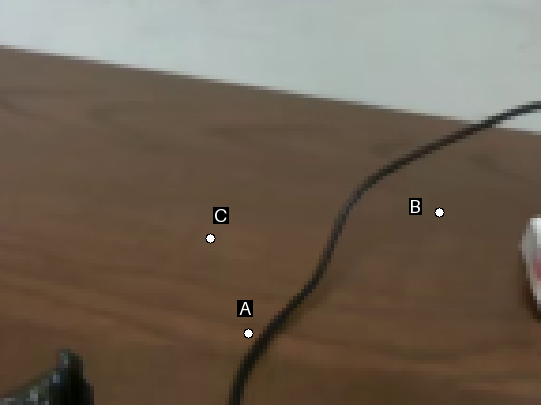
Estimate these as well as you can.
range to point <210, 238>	409 mm
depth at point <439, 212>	447 mm
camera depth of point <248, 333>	338 mm
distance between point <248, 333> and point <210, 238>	88 mm
